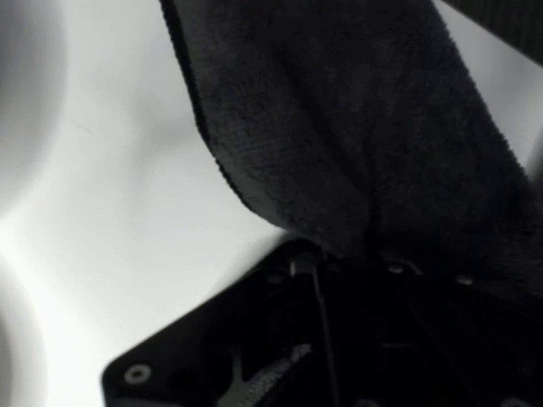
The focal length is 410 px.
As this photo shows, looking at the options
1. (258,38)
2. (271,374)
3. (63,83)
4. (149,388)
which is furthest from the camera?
(63,83)

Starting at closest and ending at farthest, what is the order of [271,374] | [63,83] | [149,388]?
1. [149,388]
2. [271,374]
3. [63,83]

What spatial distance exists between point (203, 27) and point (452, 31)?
99 mm

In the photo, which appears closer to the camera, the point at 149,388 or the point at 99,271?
the point at 149,388

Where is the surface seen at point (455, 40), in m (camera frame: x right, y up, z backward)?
(0.074, 0.065, -0.169)

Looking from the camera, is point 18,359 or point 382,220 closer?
point 382,220

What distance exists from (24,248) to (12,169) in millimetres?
38

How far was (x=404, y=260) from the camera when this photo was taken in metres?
0.158

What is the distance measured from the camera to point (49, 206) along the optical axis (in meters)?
0.194

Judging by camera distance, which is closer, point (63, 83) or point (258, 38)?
point (258, 38)

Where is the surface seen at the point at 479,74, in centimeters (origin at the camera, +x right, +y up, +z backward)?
(8.4, 5.2, -17.0)

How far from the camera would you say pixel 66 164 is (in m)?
0.191

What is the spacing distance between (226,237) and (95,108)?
0.274ft

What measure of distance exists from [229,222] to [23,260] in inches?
4.09

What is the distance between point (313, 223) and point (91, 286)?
0.115 meters

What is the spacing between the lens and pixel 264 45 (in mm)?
154

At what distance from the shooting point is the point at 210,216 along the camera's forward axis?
18.7 centimetres

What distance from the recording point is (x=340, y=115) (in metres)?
0.155

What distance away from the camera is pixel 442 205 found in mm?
156

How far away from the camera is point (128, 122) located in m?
0.186

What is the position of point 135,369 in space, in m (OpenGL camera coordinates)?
(-0.028, -0.034, -0.085)

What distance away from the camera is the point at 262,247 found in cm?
18.6

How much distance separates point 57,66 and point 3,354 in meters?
0.145
